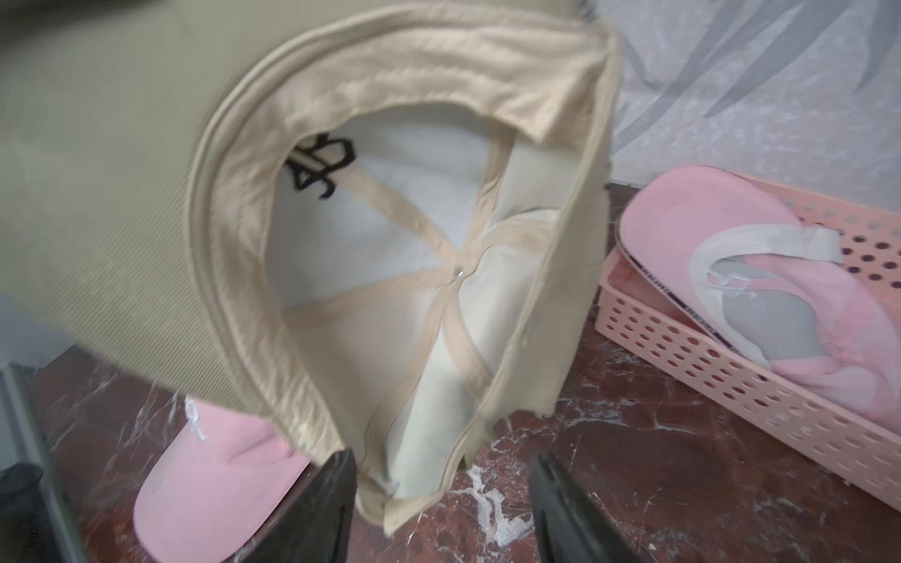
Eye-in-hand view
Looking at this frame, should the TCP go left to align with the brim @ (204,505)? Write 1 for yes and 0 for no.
1
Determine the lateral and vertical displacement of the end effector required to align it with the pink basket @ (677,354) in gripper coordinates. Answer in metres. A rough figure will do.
Right: 0.21 m / down: 0.09 m.
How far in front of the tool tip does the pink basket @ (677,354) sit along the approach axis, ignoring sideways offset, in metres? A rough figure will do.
0.17 m.
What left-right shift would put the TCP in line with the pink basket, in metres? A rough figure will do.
Right: 0.21 m.
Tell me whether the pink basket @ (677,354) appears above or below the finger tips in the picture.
Above.
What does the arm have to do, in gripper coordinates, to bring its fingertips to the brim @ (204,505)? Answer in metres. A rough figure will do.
Left: 0.22 m / down: 0.22 m / forward: 0.11 m.
